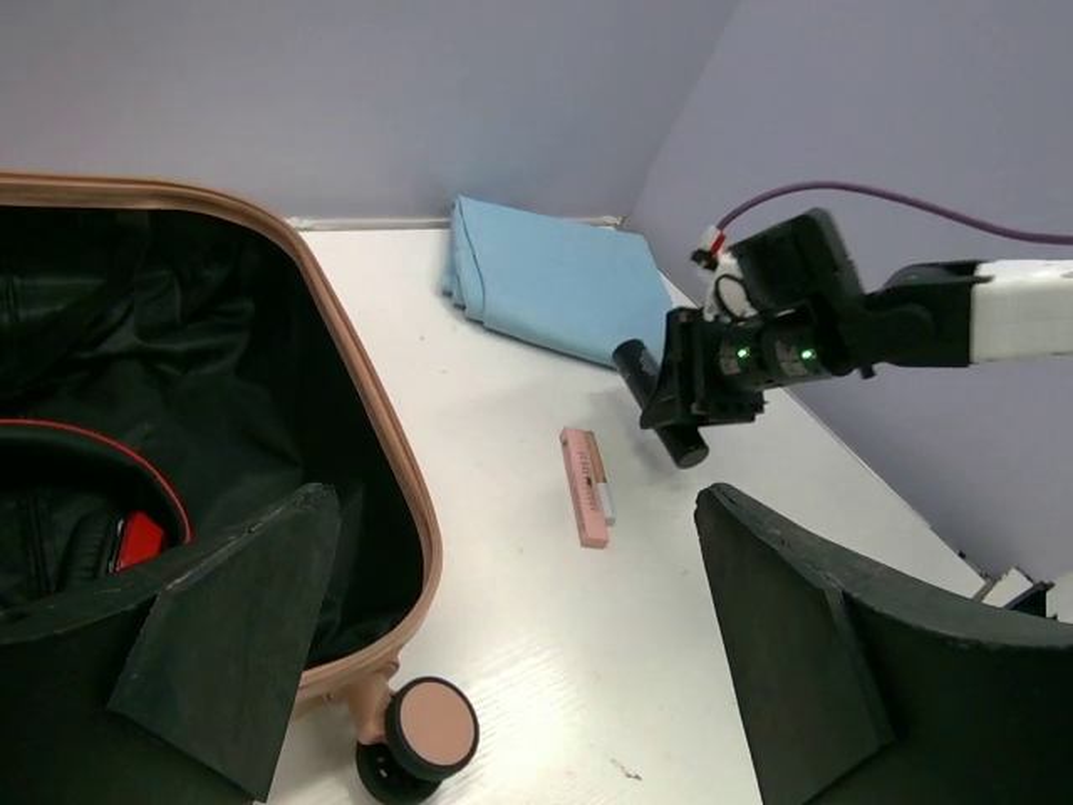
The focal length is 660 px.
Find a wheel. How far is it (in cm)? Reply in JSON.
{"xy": [430, 720], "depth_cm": 35.8}
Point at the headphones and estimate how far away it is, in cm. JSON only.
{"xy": [143, 520], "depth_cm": 39.8}
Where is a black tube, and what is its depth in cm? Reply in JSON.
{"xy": [683, 443], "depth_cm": 57.9}
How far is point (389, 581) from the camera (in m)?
0.39
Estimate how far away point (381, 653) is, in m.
0.32
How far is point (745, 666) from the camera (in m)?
0.11
